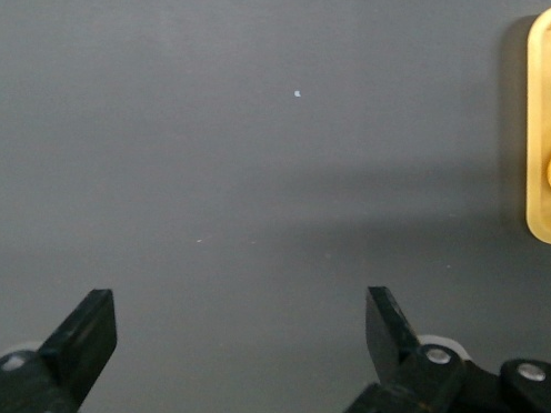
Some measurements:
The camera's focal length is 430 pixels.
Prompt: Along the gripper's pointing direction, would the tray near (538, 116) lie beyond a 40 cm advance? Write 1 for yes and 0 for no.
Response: 0

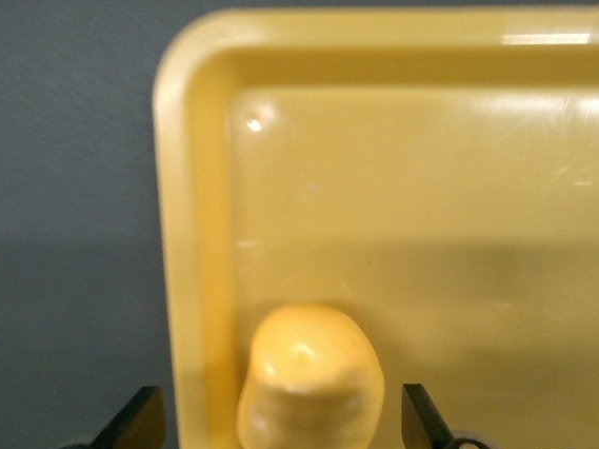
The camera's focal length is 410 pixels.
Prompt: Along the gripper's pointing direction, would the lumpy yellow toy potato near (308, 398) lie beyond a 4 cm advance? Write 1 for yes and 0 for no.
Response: 0

